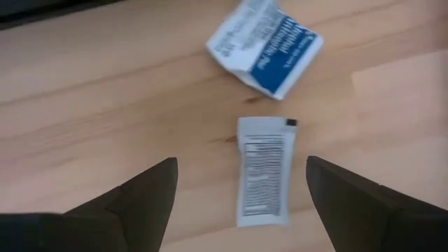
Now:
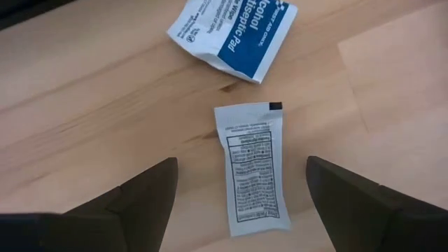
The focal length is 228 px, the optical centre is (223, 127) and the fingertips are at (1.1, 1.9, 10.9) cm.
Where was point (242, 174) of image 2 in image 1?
[254, 176]
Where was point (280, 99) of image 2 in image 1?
[295, 117]
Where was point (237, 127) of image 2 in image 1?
[255, 135]
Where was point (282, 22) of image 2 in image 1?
[309, 49]
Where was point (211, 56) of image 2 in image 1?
[242, 72]
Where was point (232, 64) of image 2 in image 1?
[259, 81]
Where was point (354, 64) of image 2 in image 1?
[362, 94]
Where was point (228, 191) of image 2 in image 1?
[239, 189]
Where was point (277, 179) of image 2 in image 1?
[283, 183]
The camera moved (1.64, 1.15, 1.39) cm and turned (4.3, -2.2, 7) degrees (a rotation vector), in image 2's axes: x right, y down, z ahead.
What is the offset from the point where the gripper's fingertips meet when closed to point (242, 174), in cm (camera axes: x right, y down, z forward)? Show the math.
In image 1: (254, 176)
Lens distortion: small
Corrected for the turn = (254, 176) rotated by (-4.3, 2.2, -7) degrees = (271, 190)
Disparity in x = 271 − 242 = 29 px
Pixels from centre = 271 − 223 = 48 px
Depth = (focal length × move right − pixels from centre × move ahead) / disparity = (228 × 1.64 − 48 × 1.39) / 29 = (373.92 − 66.72) / 29 = 307.2 / 29 = 10.6 cm
Right of the camera = (x − centre x) × depth / focal length = (242 − 223) × 10.6 / 228 = 0.9 cm
Down from the camera = (y − centre y) × depth / focal length = (174 − 127) × 10.6 / 228 = 2.2 cm
From the fingertips = (right, down, depth) − fingertips = (0.9, 2.2, 10.6) − (1.1, 1.9, 10.9) = (-0.2, 0.3, -0.3) cm
If I closed now, would that point be between the fingertips? yes
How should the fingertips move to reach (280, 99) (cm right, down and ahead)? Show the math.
In image 1: (295, 117)
Lens distortion: small
Corrected for the turn = (295, 117) rotated by (-4.3, 2.2, -7) degrees = (304, 125)
Disparity in y = 125 − 99 = 26 px
Pixels from centre = 125 − 127 = -2 px
Depth = (focal length × move down − pixels from centre × move ahead) / disparity = (228 × 1.15 − (-2) × 1.39) / 26 = (262.2 − (-2.78)) / 26 = 264.98 / 26 = 10.2 cm
Right of the camera = (x − centre x) × depth / focal length = (280 − 223) × 10.2 / 228 = 2.5 cm
Down from the camera = (y − centre y) × depth / focal length = (99 − 127) × 10.2 / 228 = -1.3 cm
From the fingertips = (right, down, depth) − fingertips = (2.5, -1.3, 10.2) − (1.1, 1.9, 10.9) = (1.4, -3.2, -0.7) cm
If I closed now, would that point be between the fingertips? no
